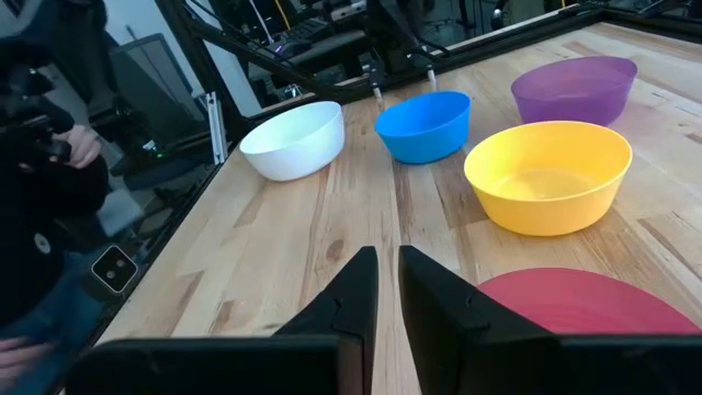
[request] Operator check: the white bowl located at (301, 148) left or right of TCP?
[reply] left
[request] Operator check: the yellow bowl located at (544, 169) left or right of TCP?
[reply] right
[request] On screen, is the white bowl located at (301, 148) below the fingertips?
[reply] no
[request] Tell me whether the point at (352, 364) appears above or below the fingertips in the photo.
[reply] below
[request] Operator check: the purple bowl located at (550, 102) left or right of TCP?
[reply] right
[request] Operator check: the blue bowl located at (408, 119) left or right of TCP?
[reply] right
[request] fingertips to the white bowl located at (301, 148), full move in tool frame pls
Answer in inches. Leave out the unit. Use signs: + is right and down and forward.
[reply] [-3.6, 1.9, 14.6]
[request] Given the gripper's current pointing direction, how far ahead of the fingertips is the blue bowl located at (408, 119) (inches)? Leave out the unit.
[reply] 15.5
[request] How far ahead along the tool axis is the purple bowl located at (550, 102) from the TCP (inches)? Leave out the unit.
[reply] 11.3
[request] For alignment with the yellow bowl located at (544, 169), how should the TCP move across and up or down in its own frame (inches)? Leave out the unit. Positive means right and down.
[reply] [6.4, 1.5]
